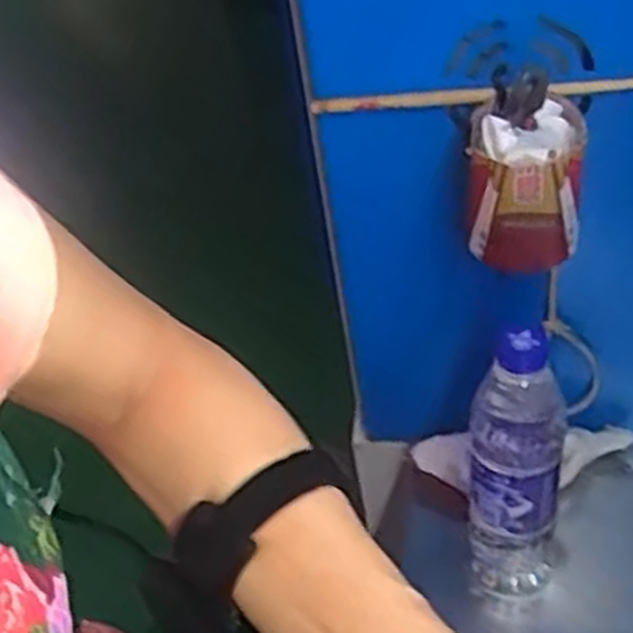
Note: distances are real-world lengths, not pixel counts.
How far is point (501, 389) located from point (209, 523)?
241 mm

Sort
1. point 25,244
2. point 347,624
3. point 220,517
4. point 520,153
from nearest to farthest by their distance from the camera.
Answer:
1. point 25,244
2. point 347,624
3. point 220,517
4. point 520,153

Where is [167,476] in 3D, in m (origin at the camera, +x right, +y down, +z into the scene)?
(-0.065, 0.070, 0.412)

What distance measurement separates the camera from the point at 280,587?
0.379m

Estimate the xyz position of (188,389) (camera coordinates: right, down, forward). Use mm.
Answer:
(-55, 32, 412)

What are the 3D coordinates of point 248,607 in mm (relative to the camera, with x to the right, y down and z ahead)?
(-28, 120, 389)

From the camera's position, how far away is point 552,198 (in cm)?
51.6

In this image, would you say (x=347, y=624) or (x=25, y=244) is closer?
(x=25, y=244)

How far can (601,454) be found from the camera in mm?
746

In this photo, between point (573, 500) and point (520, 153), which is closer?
point (520, 153)

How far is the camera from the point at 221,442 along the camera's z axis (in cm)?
40.5

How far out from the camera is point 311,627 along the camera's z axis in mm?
369

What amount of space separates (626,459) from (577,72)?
0.345 m

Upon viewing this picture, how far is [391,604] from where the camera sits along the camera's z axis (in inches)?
14.24

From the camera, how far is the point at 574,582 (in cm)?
74.2

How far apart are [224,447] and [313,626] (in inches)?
3.31

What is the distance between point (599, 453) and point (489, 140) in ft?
1.118

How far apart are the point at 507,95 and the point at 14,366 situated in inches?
14.06

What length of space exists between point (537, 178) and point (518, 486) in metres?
0.214

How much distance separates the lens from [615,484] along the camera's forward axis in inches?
29.40

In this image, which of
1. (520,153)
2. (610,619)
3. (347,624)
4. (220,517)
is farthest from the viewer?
(610,619)

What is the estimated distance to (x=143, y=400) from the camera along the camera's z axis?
1.350ft
